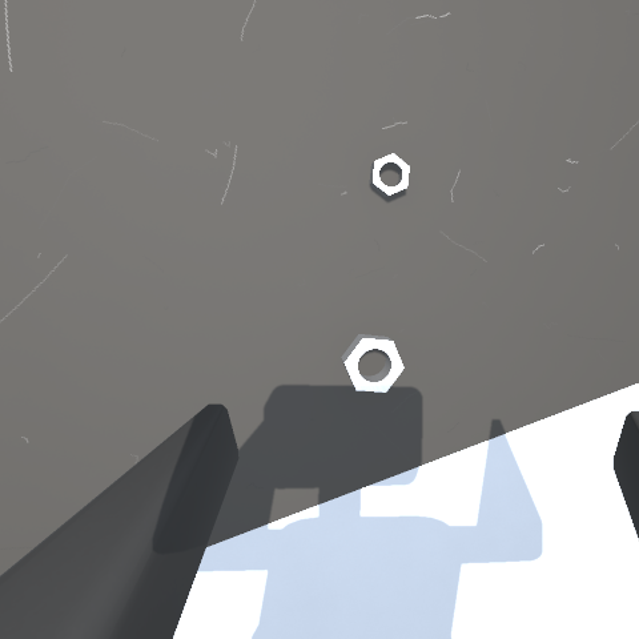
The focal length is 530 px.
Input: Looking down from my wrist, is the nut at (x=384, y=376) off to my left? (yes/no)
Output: Yes
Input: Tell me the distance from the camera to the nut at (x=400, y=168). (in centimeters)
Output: Looks like 19.0 centimeters.
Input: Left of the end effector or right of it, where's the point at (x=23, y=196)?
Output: Easy: left.
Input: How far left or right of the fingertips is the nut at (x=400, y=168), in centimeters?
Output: I'd say 0.9 centimeters to the left.
